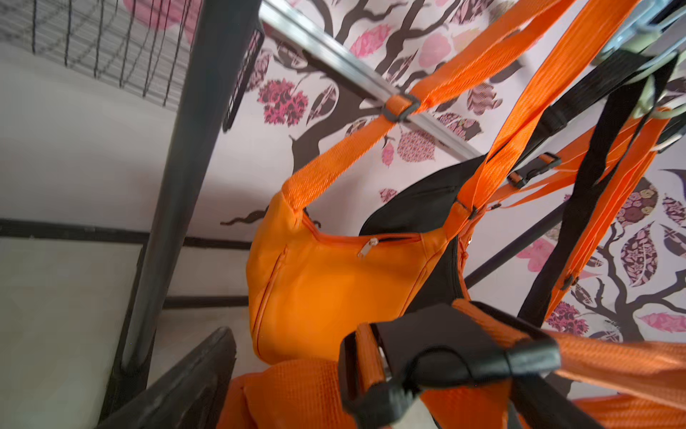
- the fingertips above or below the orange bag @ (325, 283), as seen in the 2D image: below
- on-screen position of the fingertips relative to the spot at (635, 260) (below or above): below
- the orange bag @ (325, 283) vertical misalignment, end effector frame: 5.8 inches down
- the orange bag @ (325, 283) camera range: 12.8 inches
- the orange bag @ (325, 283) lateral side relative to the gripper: left
